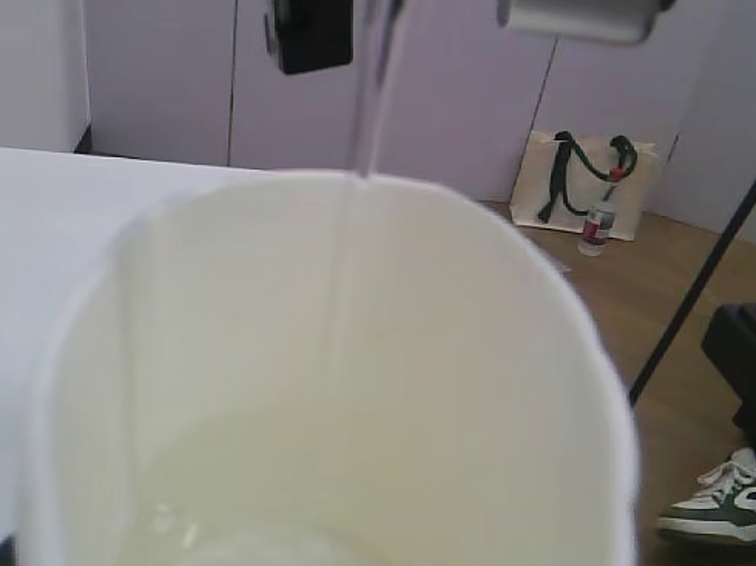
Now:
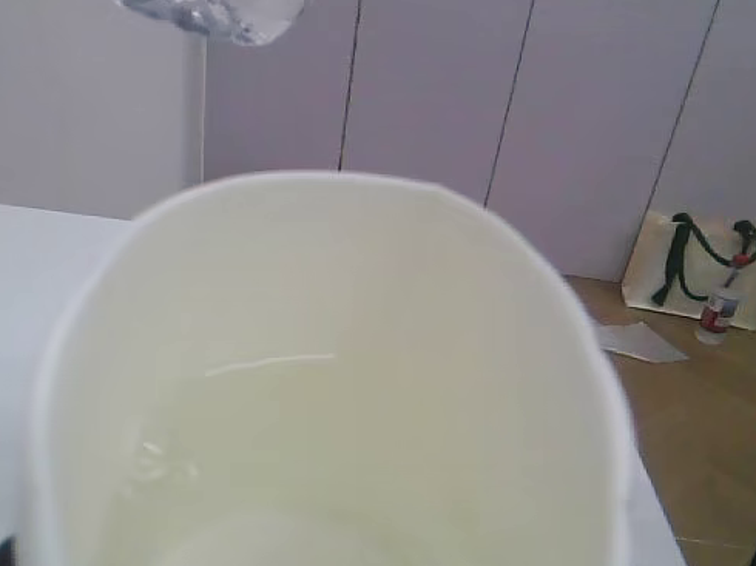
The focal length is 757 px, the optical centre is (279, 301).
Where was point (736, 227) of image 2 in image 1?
[613, 143]
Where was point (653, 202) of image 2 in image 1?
[536, 120]
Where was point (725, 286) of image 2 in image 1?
[604, 199]
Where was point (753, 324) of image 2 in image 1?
[629, 235]
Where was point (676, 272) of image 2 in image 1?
[559, 189]
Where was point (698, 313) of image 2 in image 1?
[579, 227]
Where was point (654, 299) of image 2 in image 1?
[540, 217]
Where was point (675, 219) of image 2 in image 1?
[557, 138]
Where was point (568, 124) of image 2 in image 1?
[454, 46]
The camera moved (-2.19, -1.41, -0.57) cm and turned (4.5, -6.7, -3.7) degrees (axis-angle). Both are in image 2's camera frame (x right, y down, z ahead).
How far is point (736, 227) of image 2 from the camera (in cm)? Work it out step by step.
In image 1: (613, 143)
Lens distortion: small
Without the rotation = (613, 143) rotated by (-4.5, 6.7, 3.7) degrees = (728, 222)
Parallax in x = 728 − 736 = -8 px, too small to triangulate
Depth by eye ≈ 204.1 cm
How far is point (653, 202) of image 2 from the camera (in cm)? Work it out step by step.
In image 1: (536, 120)
Lens distortion: small
Without the rotation = (536, 120) rotated by (-4.5, 6.7, 3.7) degrees = (644, 195)
Parallax in x = 644 − 653 = -9 px, too small to triangulate
Depth by eye ≈ 203.5 cm
